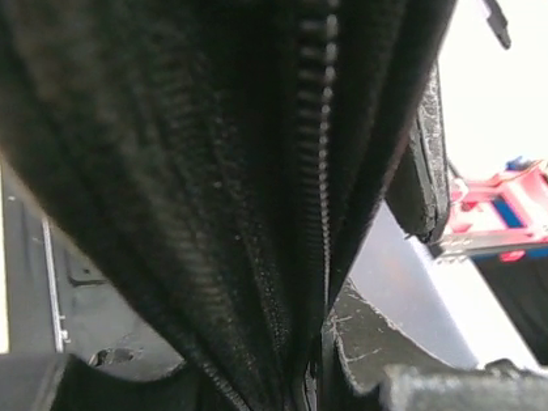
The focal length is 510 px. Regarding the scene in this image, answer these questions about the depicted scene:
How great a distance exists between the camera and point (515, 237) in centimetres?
83.9

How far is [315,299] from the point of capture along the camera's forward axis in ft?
0.28

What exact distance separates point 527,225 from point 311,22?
0.93m

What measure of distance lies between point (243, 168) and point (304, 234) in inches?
0.60

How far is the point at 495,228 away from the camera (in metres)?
0.88

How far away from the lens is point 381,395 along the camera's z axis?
4.4 centimetres

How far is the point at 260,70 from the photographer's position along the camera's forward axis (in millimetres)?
61

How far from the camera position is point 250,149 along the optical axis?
6.8 cm

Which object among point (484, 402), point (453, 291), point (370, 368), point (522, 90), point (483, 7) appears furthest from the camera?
point (522, 90)

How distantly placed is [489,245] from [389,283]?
22.6cm

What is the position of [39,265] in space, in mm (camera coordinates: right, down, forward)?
(-215, 54, 491)

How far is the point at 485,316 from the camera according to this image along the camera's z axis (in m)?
0.74

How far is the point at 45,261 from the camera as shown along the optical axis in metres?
0.49

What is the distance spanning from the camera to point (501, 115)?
1.84 m

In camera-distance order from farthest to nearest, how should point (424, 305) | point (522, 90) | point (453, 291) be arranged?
point (522, 90) > point (453, 291) > point (424, 305)

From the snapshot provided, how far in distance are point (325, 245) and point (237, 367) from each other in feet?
0.08

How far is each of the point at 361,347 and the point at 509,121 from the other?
1.96 metres

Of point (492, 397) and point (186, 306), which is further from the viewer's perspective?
point (186, 306)

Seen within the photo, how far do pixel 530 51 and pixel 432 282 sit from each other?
68.60 inches

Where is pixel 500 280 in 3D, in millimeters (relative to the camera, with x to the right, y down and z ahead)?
(446, 149, 982)

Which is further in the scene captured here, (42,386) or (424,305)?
(424,305)

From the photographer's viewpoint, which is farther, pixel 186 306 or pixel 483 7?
pixel 483 7

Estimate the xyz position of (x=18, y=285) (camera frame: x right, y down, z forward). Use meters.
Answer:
(-0.223, 0.070, 0.470)
